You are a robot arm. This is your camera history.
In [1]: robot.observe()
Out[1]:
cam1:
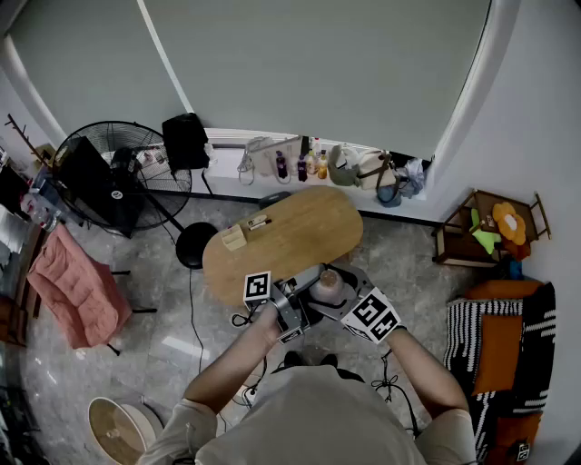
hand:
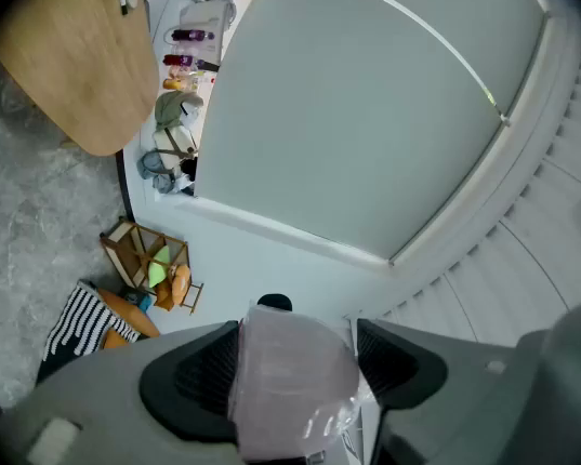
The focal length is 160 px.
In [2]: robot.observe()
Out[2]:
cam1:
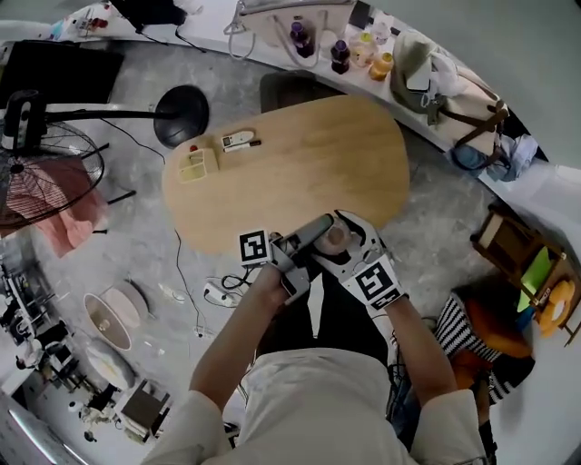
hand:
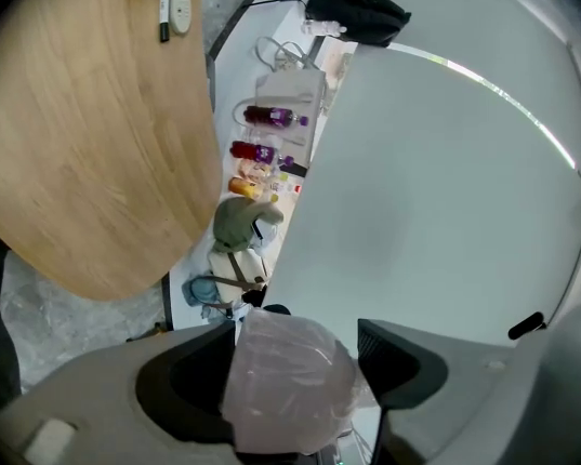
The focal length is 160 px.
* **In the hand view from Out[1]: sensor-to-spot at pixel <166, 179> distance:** 0.99 m.
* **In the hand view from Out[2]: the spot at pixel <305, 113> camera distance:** 0.53 m.
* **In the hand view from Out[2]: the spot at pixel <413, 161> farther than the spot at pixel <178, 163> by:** 0.22 m.
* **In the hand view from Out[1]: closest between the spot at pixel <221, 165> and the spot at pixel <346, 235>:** The spot at pixel <221, 165>.
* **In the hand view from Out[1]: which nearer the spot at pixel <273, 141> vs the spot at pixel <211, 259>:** The spot at pixel <273, 141>.
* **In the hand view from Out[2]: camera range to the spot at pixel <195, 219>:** 0.46 m.
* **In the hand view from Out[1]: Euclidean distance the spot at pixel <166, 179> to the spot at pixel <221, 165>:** 0.41 m.
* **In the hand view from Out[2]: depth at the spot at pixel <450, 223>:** 0.53 m.
